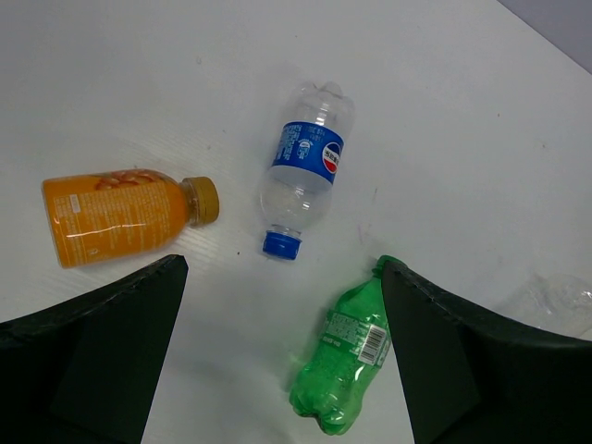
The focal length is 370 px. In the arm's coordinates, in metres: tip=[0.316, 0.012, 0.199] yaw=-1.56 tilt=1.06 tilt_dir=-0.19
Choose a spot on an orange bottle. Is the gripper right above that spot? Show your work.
Orange bottle: at (114, 215)
Where the gripper would land: (218, 271)
Error right in the image ~ -0.080 m
Error up in the image ~ 0.035 m
Image right, in the arm's axes = (cos(yaw), sin(yaw)) = (cos(-1.56), sin(-1.56)) = (0.011, -1.000)
Image up, in the arm's axes = (-sin(yaw), cos(yaw)) = (1.000, 0.011)
Move = error right * image right + error up * image up = -0.080 * (0.011, -1.000) + 0.035 * (1.000, 0.011) = (0.034, 0.080) m
Goal = tip + move = (0.316, 0.012) + (0.034, 0.080) = (0.350, 0.092) m
Length of the move = sqrt(0.034**2 + 0.080**2) = 0.087 m
Lined up (within 0.02 m)? 0.087 >= 0.02, so no
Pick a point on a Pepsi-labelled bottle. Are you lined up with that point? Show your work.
Pepsi-labelled bottle: at (301, 175)
Where the gripper would land: (218, 271)
Error right in the image ~ 0.056 m
Error up in the image ~ 0.078 m
Image right, in the arm's axes = (cos(yaw), sin(yaw)) = (cos(-1.56), sin(-1.56)) = (0.011, -1.000)
Image up, in the arm's axes = (-sin(yaw), cos(yaw)) = (1.000, 0.011)
Move = error right * image right + error up * image up = 0.056 * (0.011, -1.000) + 0.078 * (1.000, 0.011) = (0.079, -0.055) m
Goal = tip + move = (0.316, 0.012) + (0.079, -0.055) = (0.395, -0.043) m
Length of the move = sqrt(0.079**2 + (-0.055)**2) = 0.096 m
Lined up (within 0.02 m)? 0.096 >= 0.02, so no
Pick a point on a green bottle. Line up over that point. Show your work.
Green bottle: at (329, 388)
Where the gripper would land: (218, 271)
Error right in the image ~ 0.087 m
Error up in the image ~ -0.094 m
Image right, in the arm's axes = (cos(yaw), sin(yaw)) = (cos(-1.56), sin(-1.56)) = (0.011, -1.000)
Image up, in the arm's axes = (-sin(yaw), cos(yaw)) = (1.000, 0.011)
Move = error right * image right + error up * image up = 0.087 * (0.011, -1.000) + (-0.094) * (1.000, 0.011) = (-0.093, -0.088) m
Goal = tip + move = (0.316, 0.012) + (-0.093, -0.088) = (0.223, -0.076) m
Length of the move = sqrt((-0.093)**2 + (-0.088)**2) = 0.128 m
Lined up already (within 0.02 m)? 0.128 >= 0.02, so no
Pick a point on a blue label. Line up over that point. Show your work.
Blue label: at (309, 147)
Where the gripper would land: (218, 271)
Error right in the image ~ 0.061 m
Error up in the image ~ 0.101 m
Image right, in the arm's axes = (cos(yaw), sin(yaw)) = (cos(-1.56), sin(-1.56)) = (0.011, -1.000)
Image up, in the arm's axes = (-sin(yaw), cos(yaw)) = (1.000, 0.011)
Move = error right * image right + error up * image up = 0.061 * (0.011, -1.000) + 0.101 * (1.000, 0.011) = (0.102, -0.060) m
Goal = tip + move = (0.316, 0.012) + (0.102, -0.060) = (0.418, -0.048) m
Length of the move = sqrt(0.102**2 + (-0.060)**2) = 0.118 m
Lined up already (within 0.02 m)? 0.118 >= 0.02, so no
